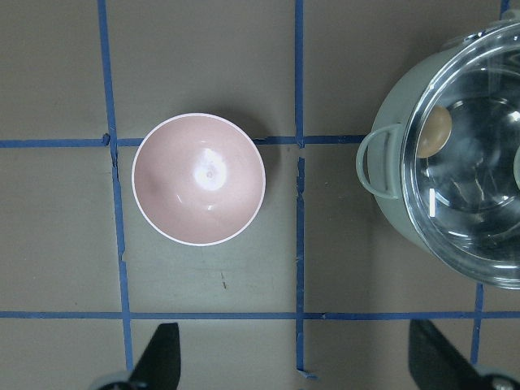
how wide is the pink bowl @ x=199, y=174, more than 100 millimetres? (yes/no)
yes
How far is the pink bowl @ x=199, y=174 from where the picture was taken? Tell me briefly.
488 millimetres, roughly.
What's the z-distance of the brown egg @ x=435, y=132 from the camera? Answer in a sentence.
The brown egg @ x=435, y=132 sits about 406 millimetres away.
